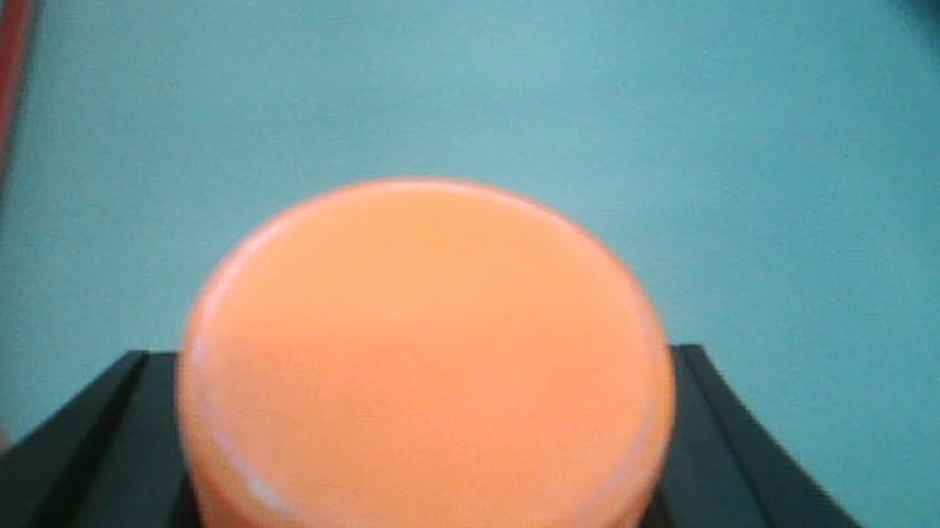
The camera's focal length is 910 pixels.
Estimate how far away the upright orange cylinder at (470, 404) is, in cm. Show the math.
Actual size ≈ 5.2 cm
Edge pixels: (178, 404), (674, 404)
Size in pixels = 674 - 178 = 496 px
Depth = focal length * actual size / size in pixels = 910 * 5.2 / 496 = 9.5 cm
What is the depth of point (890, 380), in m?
1.24
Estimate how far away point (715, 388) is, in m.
0.13
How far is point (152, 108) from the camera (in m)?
1.55
